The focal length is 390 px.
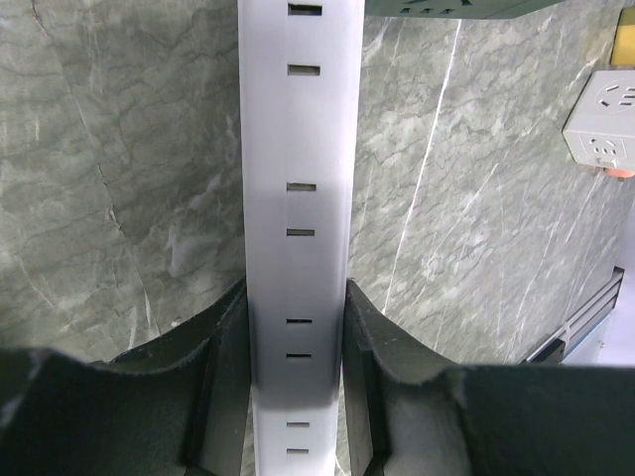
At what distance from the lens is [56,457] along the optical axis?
0.124ft

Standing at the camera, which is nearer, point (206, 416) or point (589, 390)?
point (589, 390)

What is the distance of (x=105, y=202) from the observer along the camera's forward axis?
14.1 cm

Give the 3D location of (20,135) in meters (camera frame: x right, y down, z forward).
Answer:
(-0.093, -0.033, 0.121)

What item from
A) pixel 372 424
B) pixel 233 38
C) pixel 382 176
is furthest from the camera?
pixel 382 176

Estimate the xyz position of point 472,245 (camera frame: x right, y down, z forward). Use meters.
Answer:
(0.123, 0.004, 0.304)

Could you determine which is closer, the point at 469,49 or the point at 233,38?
the point at 233,38

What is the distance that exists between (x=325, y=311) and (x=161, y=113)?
95 mm

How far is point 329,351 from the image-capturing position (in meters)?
0.12

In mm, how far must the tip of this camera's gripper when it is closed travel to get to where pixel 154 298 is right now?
65

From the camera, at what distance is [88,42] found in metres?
0.12

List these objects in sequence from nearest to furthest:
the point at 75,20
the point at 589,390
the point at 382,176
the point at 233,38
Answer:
the point at 589,390 → the point at 75,20 → the point at 233,38 → the point at 382,176

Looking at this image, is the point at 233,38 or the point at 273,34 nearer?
the point at 273,34

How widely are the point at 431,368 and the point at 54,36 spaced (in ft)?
0.47

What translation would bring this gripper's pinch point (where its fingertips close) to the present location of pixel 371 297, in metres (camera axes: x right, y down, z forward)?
(0.042, 0.019, 0.101)

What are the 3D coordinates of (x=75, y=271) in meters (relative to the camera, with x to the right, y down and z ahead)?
(-0.089, 0.011, 0.143)

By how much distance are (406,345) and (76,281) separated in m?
0.12

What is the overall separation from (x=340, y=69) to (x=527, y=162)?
0.903ft

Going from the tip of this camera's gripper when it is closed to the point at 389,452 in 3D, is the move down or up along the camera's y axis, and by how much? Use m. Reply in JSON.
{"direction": "down", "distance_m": 0.017}

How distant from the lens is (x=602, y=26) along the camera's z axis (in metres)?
0.32

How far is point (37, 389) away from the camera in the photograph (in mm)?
35

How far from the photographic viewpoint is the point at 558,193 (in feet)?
1.21

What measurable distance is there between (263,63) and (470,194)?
0.22 metres

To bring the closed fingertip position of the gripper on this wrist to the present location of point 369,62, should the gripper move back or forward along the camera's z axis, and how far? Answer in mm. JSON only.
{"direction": "forward", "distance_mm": 42}

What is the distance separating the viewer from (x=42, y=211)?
13.1 centimetres

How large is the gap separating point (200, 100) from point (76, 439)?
134 mm

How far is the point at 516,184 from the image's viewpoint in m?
0.32
